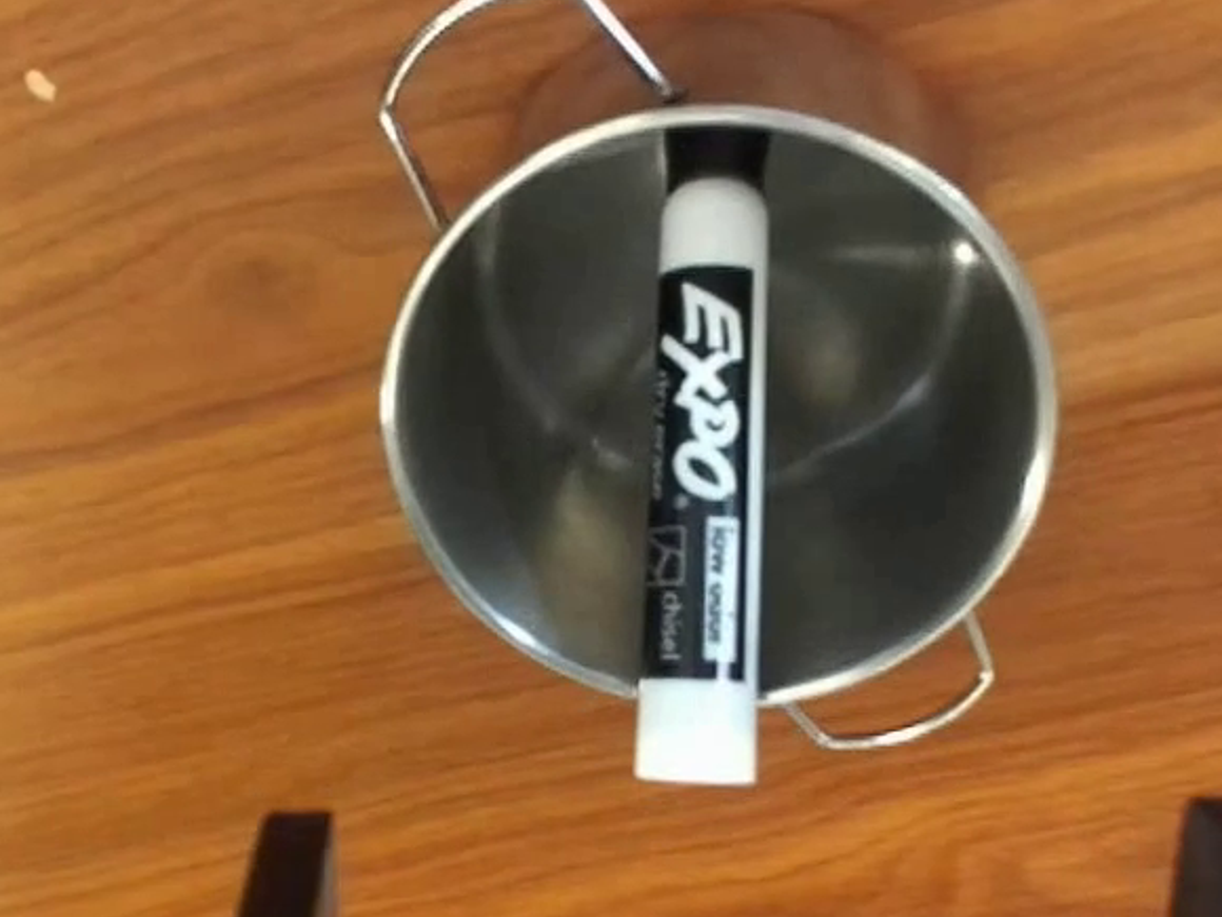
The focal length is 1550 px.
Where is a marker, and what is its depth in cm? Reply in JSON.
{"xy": [704, 528], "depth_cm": 22.0}
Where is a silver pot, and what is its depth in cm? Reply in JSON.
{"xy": [909, 359], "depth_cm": 26.4}
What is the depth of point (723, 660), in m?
0.218
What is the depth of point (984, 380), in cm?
24.1
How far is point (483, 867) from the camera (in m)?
0.384
